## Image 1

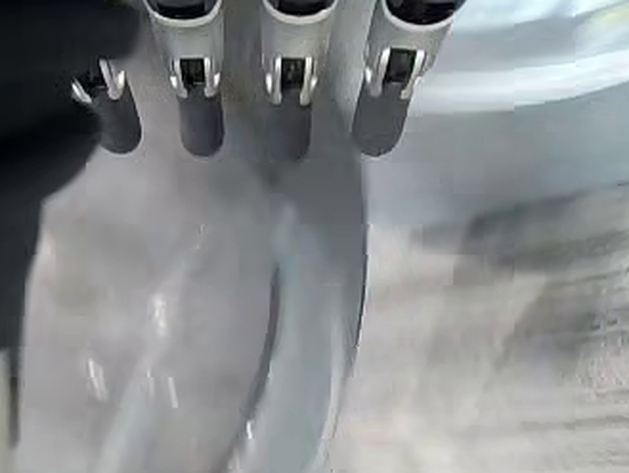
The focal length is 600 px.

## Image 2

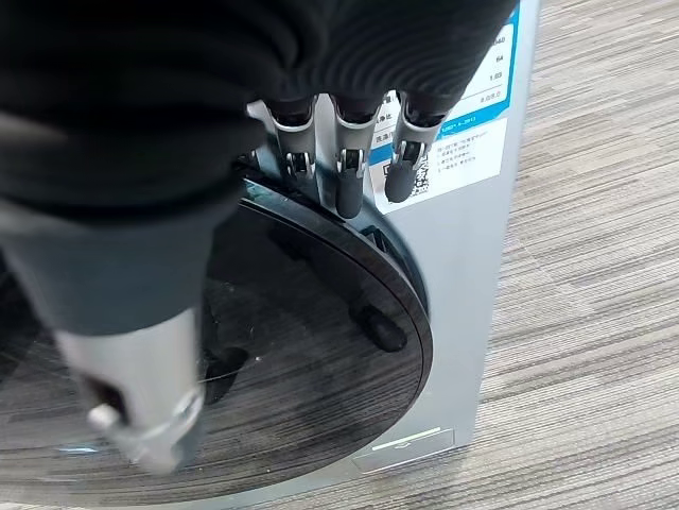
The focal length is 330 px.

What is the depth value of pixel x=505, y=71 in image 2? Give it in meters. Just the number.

0.153

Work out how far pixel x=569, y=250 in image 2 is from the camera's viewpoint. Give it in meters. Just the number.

0.664

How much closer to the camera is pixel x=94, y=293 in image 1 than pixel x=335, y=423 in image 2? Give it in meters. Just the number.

0.140

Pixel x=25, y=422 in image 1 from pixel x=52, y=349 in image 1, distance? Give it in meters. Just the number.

0.025

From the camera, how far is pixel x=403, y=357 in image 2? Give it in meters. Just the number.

0.232

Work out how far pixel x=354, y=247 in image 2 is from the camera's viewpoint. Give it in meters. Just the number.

0.158

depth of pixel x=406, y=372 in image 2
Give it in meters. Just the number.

0.248

